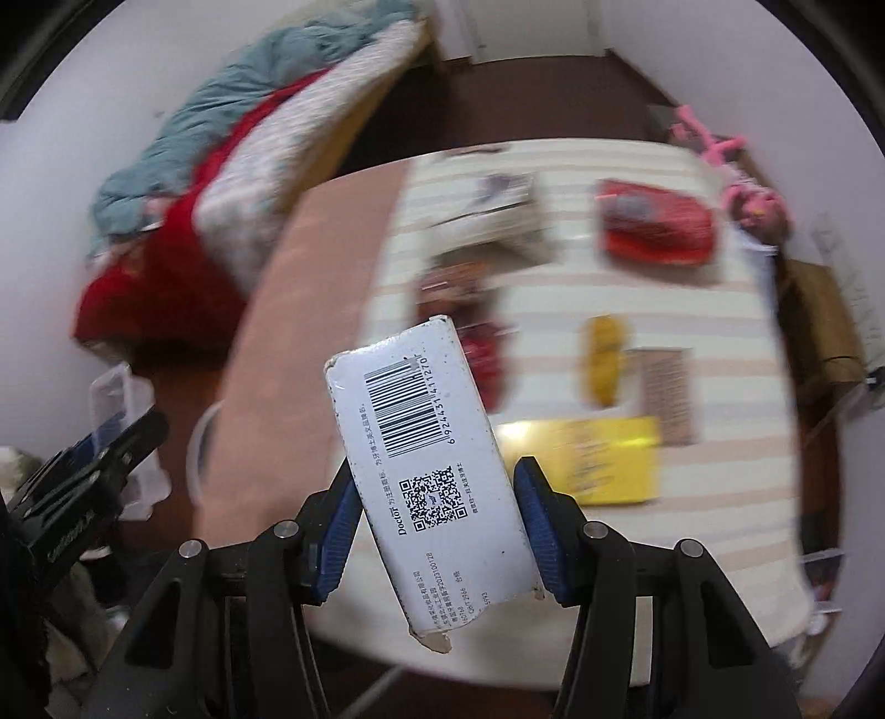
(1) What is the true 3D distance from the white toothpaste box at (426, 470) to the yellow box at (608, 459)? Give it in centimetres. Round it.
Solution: 15 cm
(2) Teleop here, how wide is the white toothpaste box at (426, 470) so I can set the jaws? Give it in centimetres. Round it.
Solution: 5 cm
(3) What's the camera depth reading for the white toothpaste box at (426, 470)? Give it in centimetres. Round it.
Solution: 10 cm
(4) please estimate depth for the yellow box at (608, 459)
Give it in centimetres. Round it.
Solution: 20 cm
